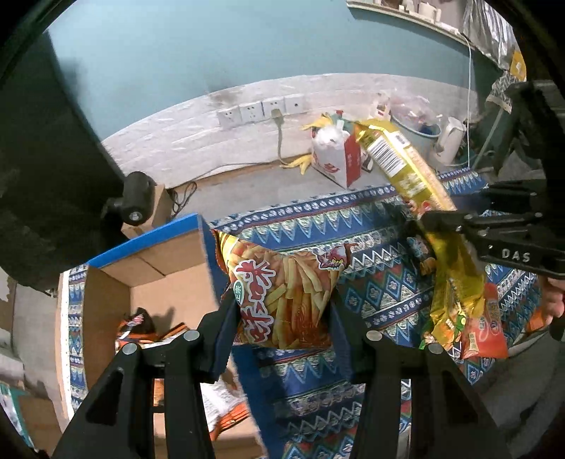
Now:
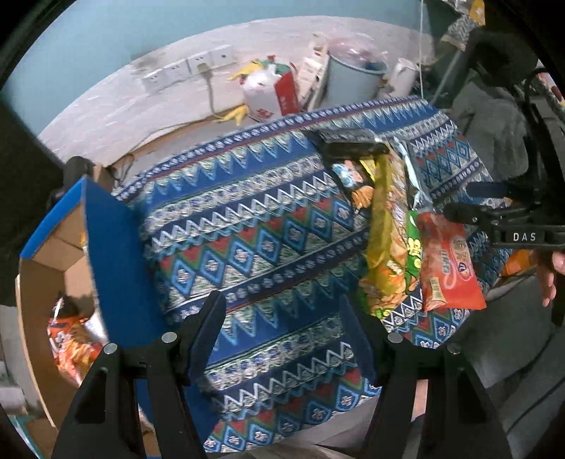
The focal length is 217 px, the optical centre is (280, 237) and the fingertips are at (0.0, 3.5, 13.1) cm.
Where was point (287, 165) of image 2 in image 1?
[370, 232]
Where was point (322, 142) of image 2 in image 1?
[403, 219]
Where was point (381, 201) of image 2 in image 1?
[443, 269]
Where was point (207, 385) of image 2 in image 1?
[277, 413]
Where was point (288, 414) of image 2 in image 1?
[325, 445]
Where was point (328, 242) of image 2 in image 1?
[398, 301]
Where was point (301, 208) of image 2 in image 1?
[379, 272]
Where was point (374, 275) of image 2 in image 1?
[436, 330]
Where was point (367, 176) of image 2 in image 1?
[431, 249]
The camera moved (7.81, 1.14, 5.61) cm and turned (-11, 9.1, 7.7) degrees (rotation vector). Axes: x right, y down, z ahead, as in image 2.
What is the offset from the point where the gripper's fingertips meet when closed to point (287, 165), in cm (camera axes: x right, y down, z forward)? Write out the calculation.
Match in image 1: (370, 232)
Lens distortion: too large to triangulate
Depth ≈ 29.6 cm
Right of the camera ≈ 1.0 cm
Down from the camera ≈ -10.2 cm
Offset = (right, down, depth) − fingertips = (1.0, -10.2, 29.6) − (0.0, 3.5, 13.1) = (1.0, -13.7, 16.5) cm
Between the fingers? no
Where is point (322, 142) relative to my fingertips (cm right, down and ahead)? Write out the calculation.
Match in image 1: (403, 219)
Lens distortion: too large to triangulate
Depth ≈ 25.3 cm
Right of the camera ≈ 5.3 cm
Down from the camera ≈ -12.0 cm
Offset = (right, down, depth) − fingertips = (5.3, -12.0, 25.3) − (0.0, 3.5, 13.1) = (5.3, -15.5, 12.2) cm
Between the fingers? no
